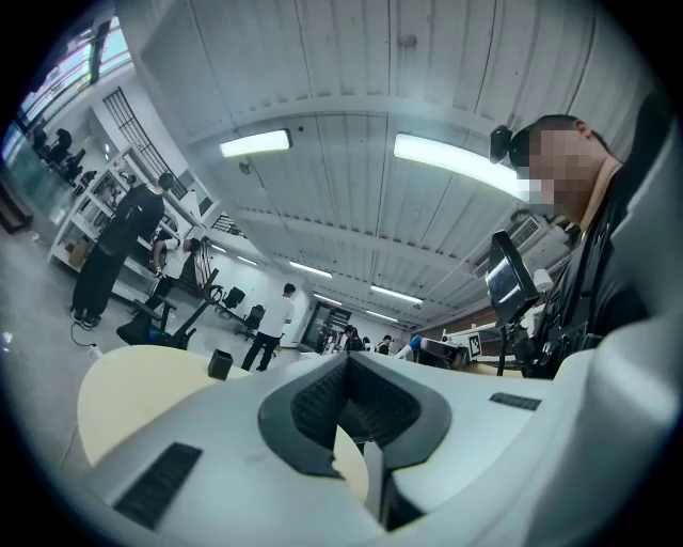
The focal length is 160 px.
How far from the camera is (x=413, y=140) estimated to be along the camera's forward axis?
91.5 cm

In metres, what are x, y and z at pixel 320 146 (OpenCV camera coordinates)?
(-0.264, -1.416, 1.562)

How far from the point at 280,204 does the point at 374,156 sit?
1.975 meters

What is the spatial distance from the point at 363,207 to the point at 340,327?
4.391 metres

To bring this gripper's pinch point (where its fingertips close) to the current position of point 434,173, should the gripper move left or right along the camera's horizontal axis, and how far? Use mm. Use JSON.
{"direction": "right", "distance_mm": 929}

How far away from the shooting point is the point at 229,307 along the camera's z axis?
4.976 metres

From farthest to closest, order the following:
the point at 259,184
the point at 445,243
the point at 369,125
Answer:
the point at 259,184, the point at 445,243, the point at 369,125

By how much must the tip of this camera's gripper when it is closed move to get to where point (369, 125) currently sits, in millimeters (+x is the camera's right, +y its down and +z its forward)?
(236, -1427, 1094)

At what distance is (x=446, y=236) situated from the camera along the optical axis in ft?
6.708

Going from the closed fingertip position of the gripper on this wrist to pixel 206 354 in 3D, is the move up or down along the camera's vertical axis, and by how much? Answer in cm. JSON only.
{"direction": "down", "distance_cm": 160.6}

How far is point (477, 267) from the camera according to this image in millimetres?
1997

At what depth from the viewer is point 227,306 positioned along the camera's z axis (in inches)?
195.25

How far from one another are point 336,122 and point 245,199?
8.570 feet

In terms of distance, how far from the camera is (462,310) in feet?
10.867

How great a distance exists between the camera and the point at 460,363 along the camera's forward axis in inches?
11.35

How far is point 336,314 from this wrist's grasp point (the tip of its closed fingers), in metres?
5.787

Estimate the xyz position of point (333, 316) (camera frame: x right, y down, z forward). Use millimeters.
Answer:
(-372, 1647, 5660)

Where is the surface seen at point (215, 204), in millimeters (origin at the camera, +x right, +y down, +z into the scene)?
(-2842, -1469, 2853)

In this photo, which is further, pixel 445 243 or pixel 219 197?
pixel 219 197

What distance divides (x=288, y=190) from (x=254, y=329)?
4392 mm

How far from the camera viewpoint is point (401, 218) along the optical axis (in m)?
2.107

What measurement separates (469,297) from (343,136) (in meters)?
3.980

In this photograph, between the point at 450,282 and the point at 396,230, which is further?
the point at 450,282

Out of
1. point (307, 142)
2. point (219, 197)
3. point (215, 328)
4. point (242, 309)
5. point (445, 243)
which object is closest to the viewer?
point (307, 142)

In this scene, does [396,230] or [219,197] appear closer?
[396,230]

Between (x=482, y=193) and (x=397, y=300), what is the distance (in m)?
3.849

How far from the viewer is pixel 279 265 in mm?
5268
